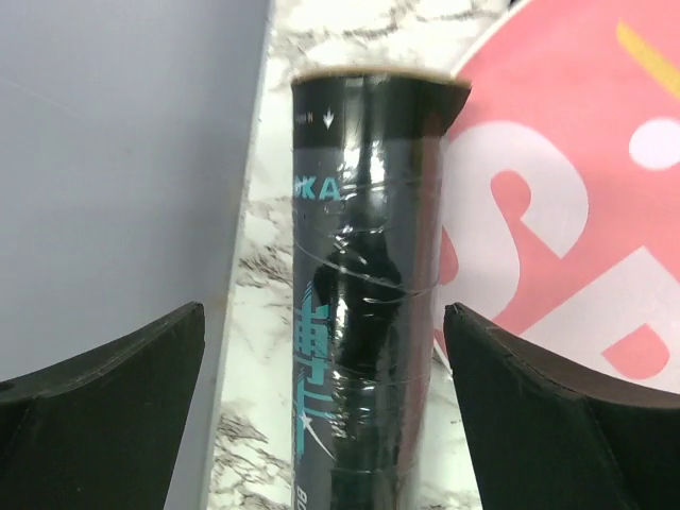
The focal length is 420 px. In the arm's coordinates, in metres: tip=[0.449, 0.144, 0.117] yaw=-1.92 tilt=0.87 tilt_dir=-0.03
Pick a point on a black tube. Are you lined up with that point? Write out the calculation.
Black tube: pixel (369, 126)
Where the gripper would land, going straight down: (382, 286)
Gap right in the picture: about 0.016 m, ignoring height (the point only appears left of the landing spot because of the viewpoint)
Gap up in the picture: about 0.063 m
Picture right, in the arm's axes = (cos(yaw), sin(yaw)) = (cos(-1.92), sin(-1.92)) = (-0.342, -0.940)
Picture up, in the arm's axes = (-sin(yaw), cos(yaw)) = (0.940, -0.342)
Move = gap right * picture right + gap up * picture up = 0.016 * (-0.342, -0.940) + 0.063 * (0.940, -0.342) = (0.054, -0.037) m
Target = tip + move = (0.449, 0.144) + (0.054, -0.037) = (0.503, 0.107) m
Distance to move = sqrt(0.054^2 + (-0.037)^2) = 0.065 m
Lined up (within 0.02 m)? 0.065 >= 0.02, so no
